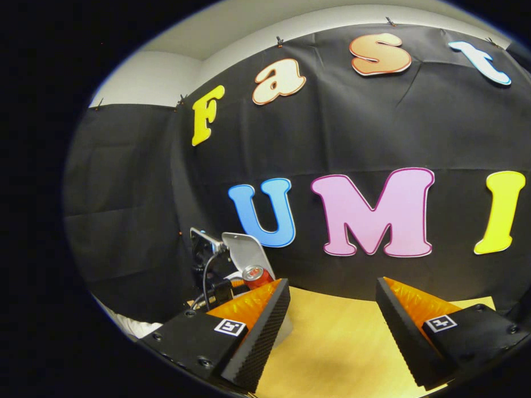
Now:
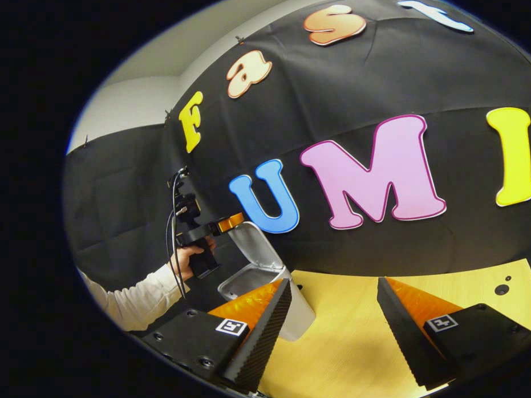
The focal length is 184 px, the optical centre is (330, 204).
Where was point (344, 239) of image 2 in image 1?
[334, 263]
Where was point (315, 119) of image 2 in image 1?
[335, 150]
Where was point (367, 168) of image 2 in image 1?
[372, 208]
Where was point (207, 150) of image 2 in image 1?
[214, 149]
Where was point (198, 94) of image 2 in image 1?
[220, 88]
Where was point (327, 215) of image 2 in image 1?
[323, 241]
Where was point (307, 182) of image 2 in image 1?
[311, 207]
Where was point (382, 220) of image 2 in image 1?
[374, 253]
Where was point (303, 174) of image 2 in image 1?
[309, 200]
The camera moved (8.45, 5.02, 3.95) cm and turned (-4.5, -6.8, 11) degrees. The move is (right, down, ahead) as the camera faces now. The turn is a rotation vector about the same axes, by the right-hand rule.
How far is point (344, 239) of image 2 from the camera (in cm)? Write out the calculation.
Same point in image 1: (334, 263)
Lens distortion: too large to triangulate
Depth by eye: about 65.4 cm
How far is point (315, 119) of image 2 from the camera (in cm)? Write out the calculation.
Same point in image 1: (335, 150)
Lens distortion: too large to triangulate
Depth by eye: about 49.3 cm
